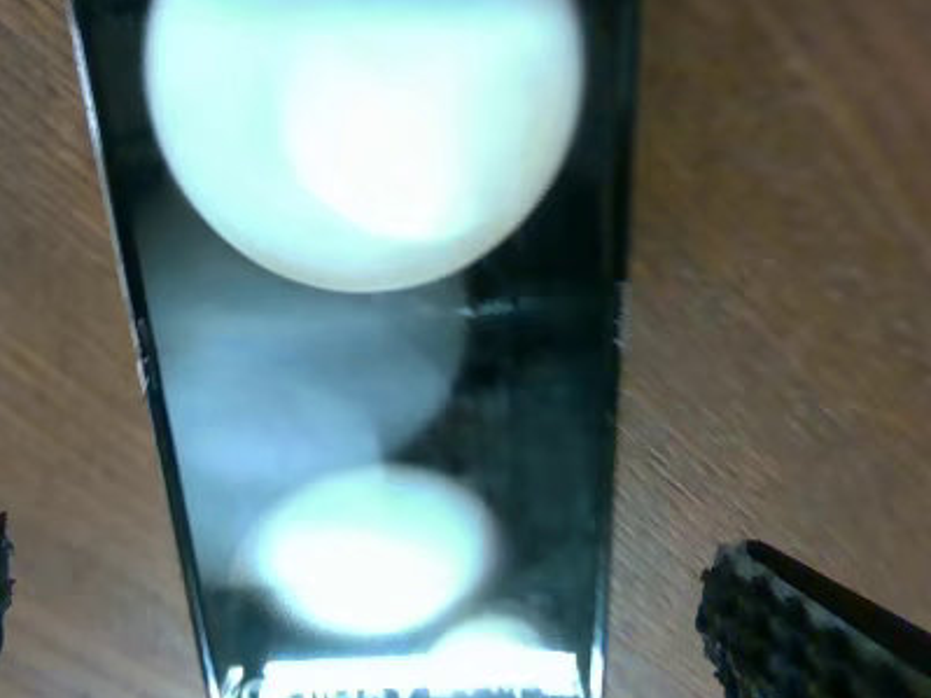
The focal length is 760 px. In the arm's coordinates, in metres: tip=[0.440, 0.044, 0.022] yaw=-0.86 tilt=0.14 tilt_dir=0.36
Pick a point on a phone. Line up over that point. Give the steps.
Phone: pixel (383, 421)
Where the gripper would land: (358, 473)
Error right in the picture: about 0.003 m
Error up in the picture: about 0.009 m
Picture right, in the arm's axes = (cos(yaw), sin(yaw)) = (cos(-0.86), sin(-0.86)) = (0.652, -0.758)
Picture up, in the arm's axes = (-sin(yaw), cos(yaw)) = (0.758, 0.652)
Move = error right * picture right + error up * picture up = 0.003 * (0.652, -0.758) + 0.009 * (0.758, 0.652) = (0.009, 0.004) m
Target = tip + move = (0.440, 0.044) + (0.009, 0.004) = (0.449, 0.048) m
Distance to move = sqrt(0.009^2 + 0.004^2) = 0.010 m
Lined up before the move (within 0.02 m)? 0.010 < 0.02, so yes
